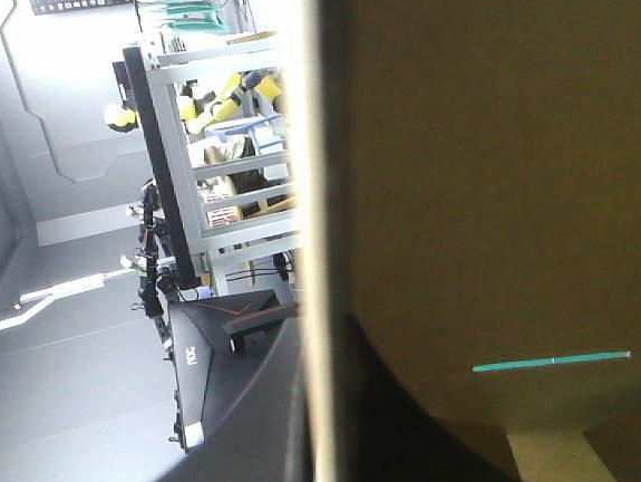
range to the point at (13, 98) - 4.623 m
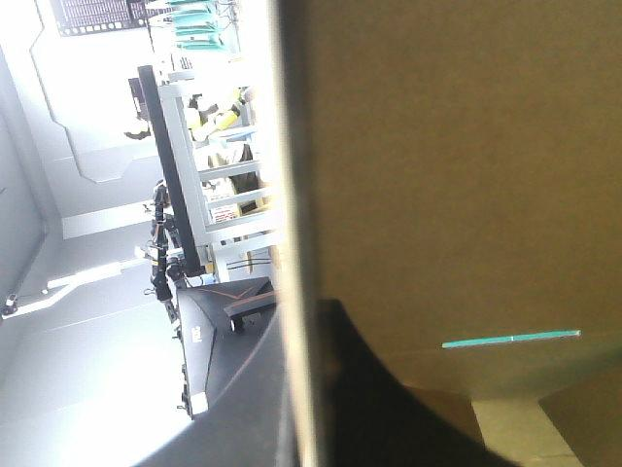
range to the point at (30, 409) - 3.271 m
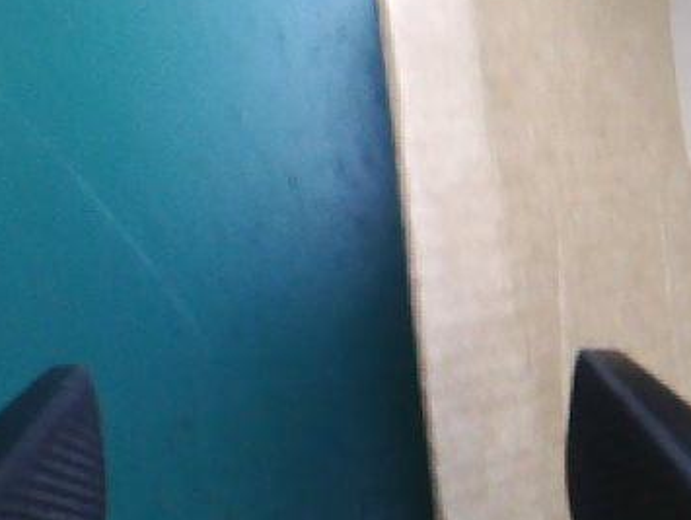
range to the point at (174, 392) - 0.254 m
